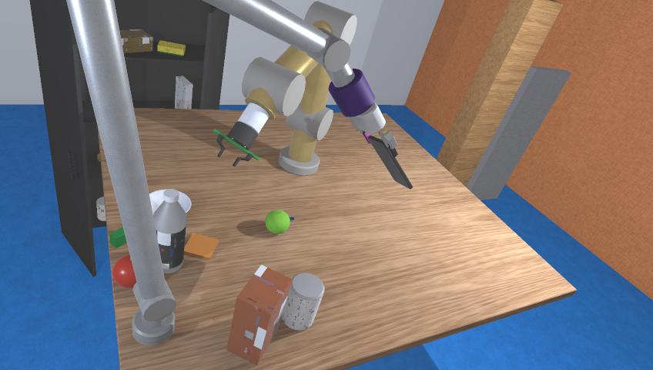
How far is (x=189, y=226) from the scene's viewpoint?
3.586ft

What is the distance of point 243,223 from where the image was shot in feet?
3.787

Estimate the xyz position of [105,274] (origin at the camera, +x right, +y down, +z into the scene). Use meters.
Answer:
(-1.015, 0.408, 1.918)

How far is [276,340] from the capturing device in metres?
0.884

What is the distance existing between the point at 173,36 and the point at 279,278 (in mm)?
1569

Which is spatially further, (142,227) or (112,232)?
(112,232)

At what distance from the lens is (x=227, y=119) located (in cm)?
161.1

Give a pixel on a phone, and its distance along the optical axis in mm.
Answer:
(390, 162), 945 mm

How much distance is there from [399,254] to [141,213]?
779 millimetres

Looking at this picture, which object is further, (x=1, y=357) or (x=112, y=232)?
(x=1, y=357)

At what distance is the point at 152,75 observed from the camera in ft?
6.608

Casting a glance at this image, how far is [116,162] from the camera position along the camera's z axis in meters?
0.556

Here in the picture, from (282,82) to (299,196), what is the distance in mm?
439

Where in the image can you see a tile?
(201, 246)

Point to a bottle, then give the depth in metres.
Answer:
(171, 231), 0.884 metres

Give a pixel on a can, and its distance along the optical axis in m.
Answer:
[303, 301], 0.860 m

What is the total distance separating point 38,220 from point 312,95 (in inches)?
65.40

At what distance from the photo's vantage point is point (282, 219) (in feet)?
3.672

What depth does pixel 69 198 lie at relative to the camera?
1.792m

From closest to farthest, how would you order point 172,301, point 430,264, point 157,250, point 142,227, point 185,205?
point 142,227
point 157,250
point 172,301
point 185,205
point 430,264

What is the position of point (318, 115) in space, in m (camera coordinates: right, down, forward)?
(-0.025, -0.218, 1.311)
